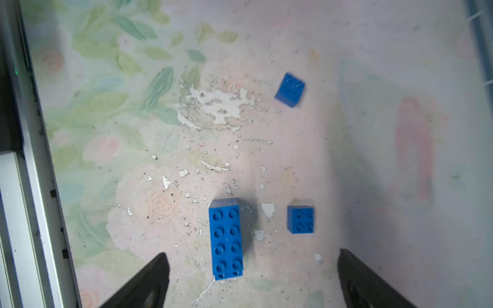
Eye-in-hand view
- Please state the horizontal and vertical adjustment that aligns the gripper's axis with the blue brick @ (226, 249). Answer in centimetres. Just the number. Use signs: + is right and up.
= -2.4, -7.1
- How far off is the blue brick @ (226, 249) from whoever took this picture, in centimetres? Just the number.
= 18.0
